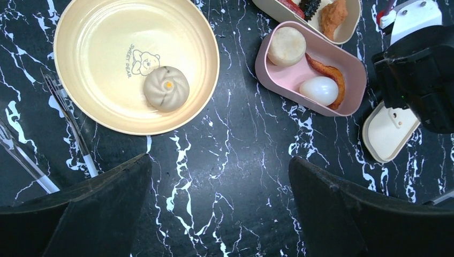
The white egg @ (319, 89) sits 26.4 cm from the gripper's fingertips.
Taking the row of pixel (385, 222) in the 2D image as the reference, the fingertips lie above it.
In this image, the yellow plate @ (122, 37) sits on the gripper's left.
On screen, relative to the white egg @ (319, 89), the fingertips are lower.
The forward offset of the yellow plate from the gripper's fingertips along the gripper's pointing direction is 20.7 cm.
